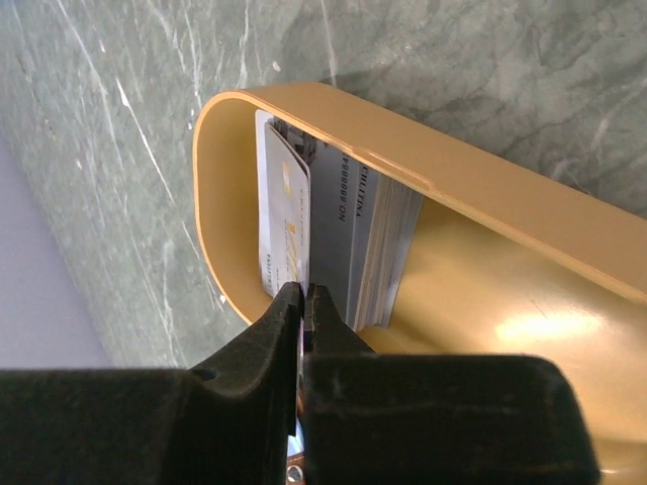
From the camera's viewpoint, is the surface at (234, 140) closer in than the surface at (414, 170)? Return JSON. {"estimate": false}
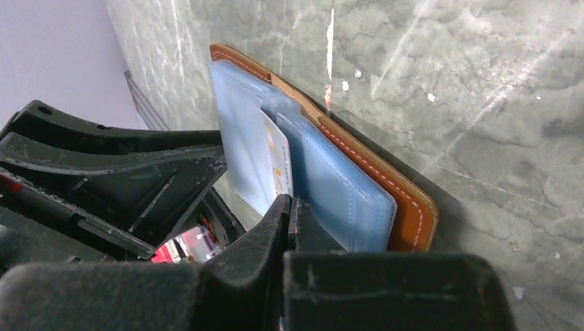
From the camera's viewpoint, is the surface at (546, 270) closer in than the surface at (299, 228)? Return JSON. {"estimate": true}
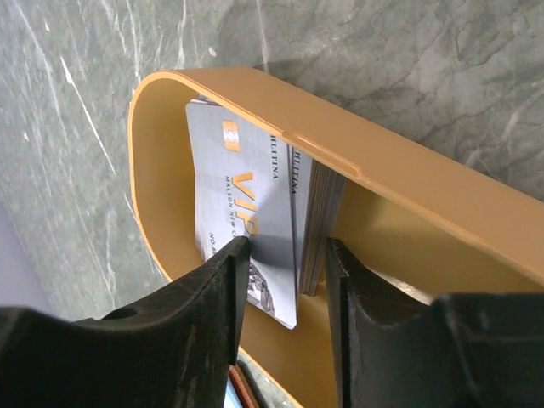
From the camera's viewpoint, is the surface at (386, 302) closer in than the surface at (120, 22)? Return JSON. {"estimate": true}
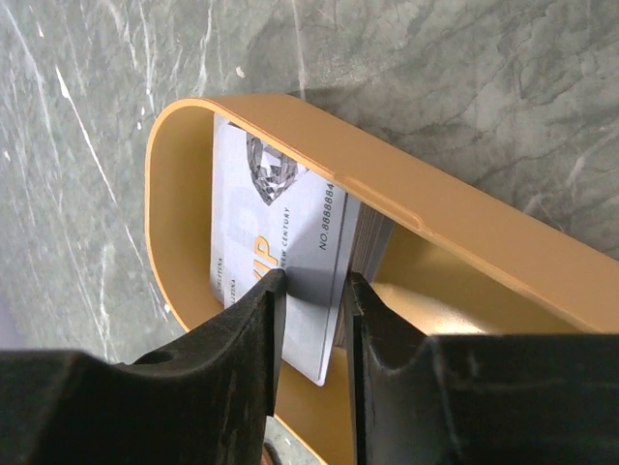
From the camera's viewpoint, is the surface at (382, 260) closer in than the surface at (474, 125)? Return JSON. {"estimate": false}
